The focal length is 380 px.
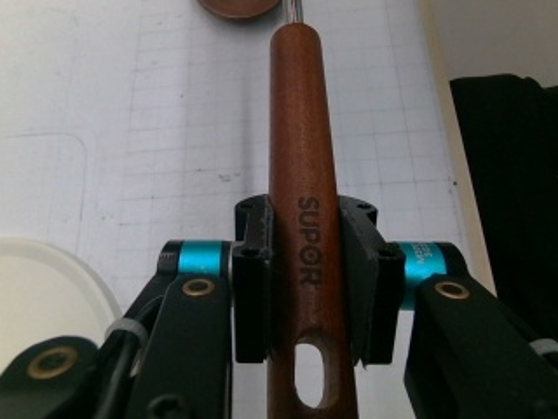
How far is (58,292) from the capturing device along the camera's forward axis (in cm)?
25.1

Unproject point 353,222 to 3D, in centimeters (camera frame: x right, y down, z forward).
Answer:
(1.9, 0.3, 9.7)

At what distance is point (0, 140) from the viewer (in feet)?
1.002

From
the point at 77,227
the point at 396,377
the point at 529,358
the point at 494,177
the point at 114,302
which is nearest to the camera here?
the point at 529,358

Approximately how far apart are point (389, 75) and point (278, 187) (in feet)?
0.720

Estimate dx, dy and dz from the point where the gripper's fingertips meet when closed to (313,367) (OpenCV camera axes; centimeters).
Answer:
(1.5, 9.0, 12.0)

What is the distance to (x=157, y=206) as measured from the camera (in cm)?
27.6

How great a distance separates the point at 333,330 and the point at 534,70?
1227 mm

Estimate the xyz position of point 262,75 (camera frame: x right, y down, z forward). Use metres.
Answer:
(-0.014, -0.107, 0.303)

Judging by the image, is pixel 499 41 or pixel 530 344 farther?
pixel 499 41

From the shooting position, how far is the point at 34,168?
0.967 ft

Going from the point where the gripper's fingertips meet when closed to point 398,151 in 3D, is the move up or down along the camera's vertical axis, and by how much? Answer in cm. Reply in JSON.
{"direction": "up", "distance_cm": 4.9}

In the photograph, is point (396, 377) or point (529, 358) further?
point (396, 377)

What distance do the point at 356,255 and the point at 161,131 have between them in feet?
0.801

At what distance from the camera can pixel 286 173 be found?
11.8cm

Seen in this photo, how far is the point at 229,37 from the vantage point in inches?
12.53

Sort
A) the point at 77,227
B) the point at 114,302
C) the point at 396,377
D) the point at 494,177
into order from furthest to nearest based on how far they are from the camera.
the point at 494,177
the point at 77,227
the point at 114,302
the point at 396,377

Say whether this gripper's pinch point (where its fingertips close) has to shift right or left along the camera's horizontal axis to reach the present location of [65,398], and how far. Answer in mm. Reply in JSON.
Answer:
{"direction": "left", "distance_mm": 34}

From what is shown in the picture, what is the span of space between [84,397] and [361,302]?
0.186ft

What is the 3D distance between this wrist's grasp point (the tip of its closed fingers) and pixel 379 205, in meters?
0.162

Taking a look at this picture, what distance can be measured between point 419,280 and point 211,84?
26.5cm

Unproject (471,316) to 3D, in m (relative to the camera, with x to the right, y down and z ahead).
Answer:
(0.033, 0.019, 0.067)

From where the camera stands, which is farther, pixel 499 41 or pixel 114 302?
pixel 499 41

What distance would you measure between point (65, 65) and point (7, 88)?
5.5cm

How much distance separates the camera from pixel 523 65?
40.99 inches

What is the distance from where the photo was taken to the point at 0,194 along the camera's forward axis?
29.0cm

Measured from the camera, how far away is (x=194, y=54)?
31.6 cm
